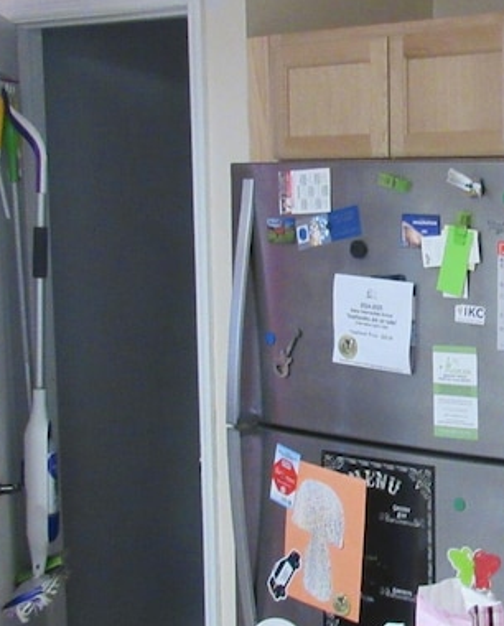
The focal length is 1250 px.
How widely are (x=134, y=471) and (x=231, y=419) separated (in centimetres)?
130

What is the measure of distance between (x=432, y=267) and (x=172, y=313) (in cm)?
178

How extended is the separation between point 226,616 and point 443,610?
6.06 feet

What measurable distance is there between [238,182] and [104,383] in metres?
1.28

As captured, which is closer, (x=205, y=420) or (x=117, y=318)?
(x=205, y=420)

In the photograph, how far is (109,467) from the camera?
3.93 metres

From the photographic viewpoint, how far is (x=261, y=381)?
2779 mm

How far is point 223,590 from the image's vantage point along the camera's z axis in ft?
10.3

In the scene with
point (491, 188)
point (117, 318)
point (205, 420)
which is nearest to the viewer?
point (491, 188)

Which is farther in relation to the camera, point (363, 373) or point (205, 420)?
point (205, 420)

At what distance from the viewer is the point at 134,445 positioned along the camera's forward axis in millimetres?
4015

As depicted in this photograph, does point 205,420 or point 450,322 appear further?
point 205,420

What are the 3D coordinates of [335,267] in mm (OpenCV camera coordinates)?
(173, -94, 2616)

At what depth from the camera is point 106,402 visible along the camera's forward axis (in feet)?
12.8

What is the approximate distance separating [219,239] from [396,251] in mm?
661

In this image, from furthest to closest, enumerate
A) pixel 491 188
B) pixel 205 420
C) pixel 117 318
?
pixel 117 318 > pixel 205 420 > pixel 491 188

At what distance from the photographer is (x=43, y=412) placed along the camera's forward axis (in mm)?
3203

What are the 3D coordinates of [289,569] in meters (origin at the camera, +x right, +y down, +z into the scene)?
(0.08, 0.56, 2.73)

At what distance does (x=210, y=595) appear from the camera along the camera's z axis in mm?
3178

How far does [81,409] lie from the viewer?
3.81 metres

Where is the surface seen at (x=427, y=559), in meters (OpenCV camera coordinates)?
(0.35, 0.49, 2.52)

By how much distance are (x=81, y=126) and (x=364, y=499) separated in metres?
1.67

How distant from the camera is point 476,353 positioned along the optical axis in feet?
7.93
